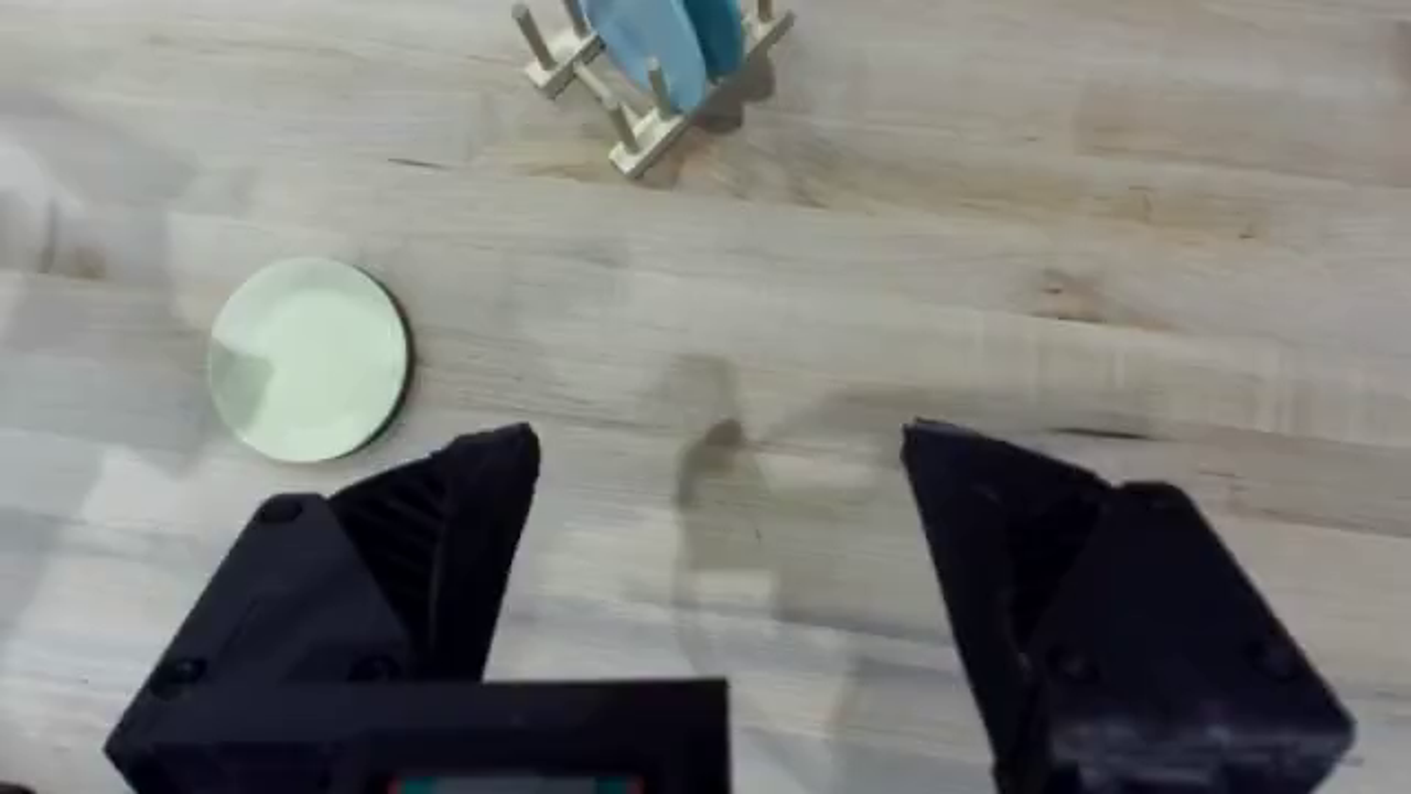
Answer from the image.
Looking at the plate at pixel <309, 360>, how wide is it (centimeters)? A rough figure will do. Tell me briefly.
Around 12 centimeters across.
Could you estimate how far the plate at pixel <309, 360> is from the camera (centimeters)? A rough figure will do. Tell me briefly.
Close to 46 centimeters.
